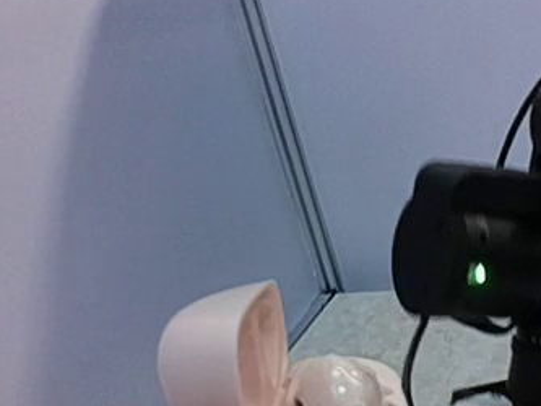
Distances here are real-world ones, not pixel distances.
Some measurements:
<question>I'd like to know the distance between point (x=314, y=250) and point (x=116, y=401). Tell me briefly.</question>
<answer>Around 48.2 cm.</answer>
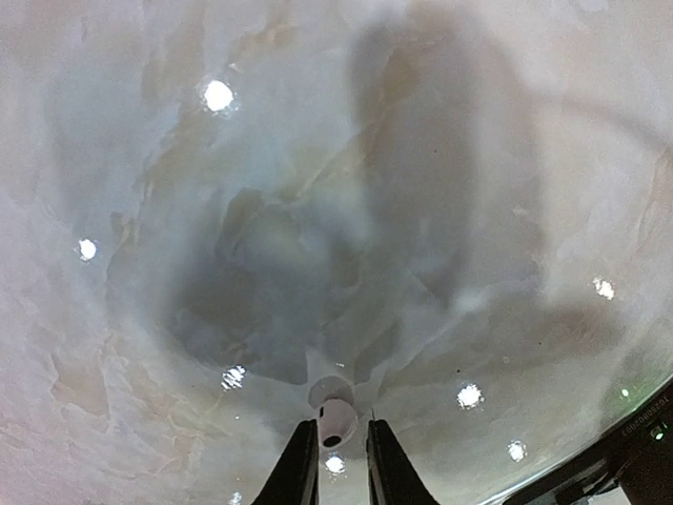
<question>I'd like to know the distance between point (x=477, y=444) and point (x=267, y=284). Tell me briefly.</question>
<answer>Around 11.3 cm.</answer>
